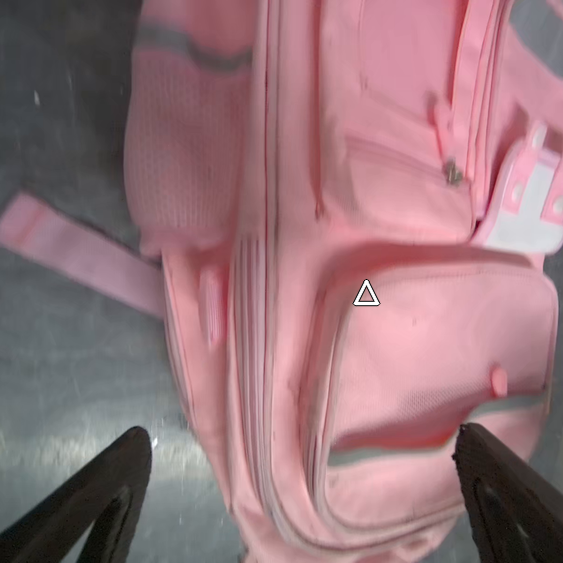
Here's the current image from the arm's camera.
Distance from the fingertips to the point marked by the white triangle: 8 centimeters.
